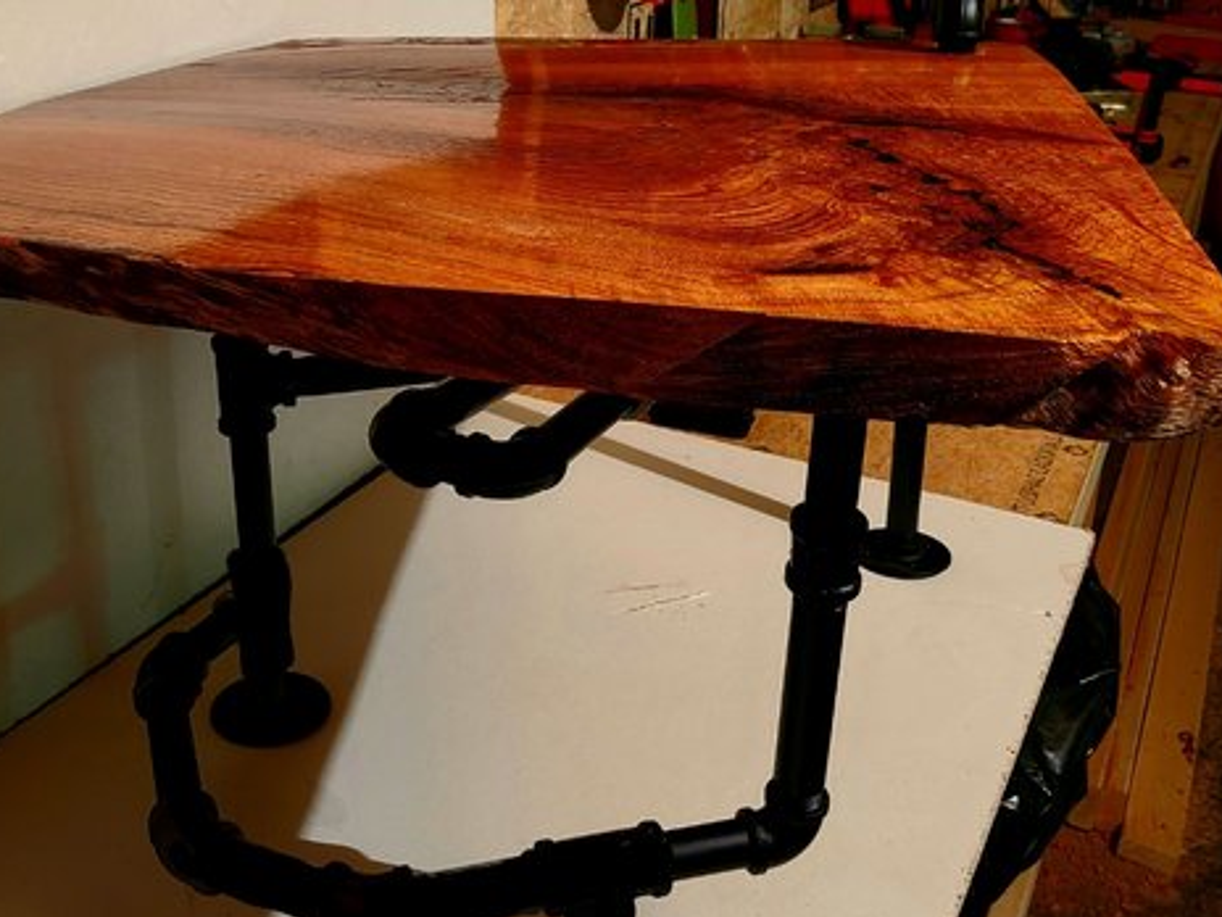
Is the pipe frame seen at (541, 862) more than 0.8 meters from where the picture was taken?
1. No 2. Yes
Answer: 2
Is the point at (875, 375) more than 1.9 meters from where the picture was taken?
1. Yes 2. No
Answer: 2
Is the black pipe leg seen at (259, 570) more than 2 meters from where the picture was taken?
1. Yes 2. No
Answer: 2
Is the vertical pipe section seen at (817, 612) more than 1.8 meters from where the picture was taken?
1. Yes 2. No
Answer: 2
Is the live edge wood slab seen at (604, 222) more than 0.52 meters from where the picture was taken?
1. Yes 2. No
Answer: 1
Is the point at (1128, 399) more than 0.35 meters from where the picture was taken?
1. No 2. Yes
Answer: 2
